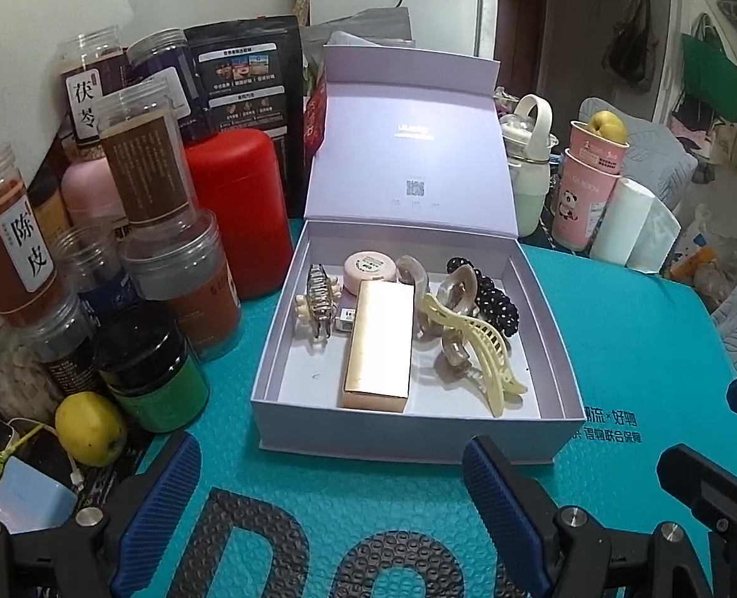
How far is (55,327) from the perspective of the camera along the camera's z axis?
20.1 centimetres

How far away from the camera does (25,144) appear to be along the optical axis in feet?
0.609

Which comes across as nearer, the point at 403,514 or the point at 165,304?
the point at 403,514

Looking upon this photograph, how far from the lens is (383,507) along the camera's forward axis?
0.225 m

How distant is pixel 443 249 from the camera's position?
395 millimetres

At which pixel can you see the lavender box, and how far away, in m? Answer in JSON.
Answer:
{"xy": [412, 448], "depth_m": 0.238}

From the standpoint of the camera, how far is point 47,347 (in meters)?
0.199

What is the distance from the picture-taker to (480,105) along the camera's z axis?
0.444 meters

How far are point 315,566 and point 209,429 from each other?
0.129m

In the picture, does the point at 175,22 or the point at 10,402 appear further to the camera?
the point at 175,22

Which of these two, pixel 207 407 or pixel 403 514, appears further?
pixel 207 407

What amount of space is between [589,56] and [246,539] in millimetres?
3206

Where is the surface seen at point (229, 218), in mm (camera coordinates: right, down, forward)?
(-117, -70, 310)

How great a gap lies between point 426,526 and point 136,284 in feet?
0.888

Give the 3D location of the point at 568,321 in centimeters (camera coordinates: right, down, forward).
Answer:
(21.4, 2.0, 37.3)

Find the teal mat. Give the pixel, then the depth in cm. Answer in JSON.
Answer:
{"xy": [644, 360], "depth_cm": 33.8}

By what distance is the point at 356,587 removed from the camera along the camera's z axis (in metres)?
0.182

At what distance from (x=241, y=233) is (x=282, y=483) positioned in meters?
0.211

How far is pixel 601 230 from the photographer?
47.3 centimetres
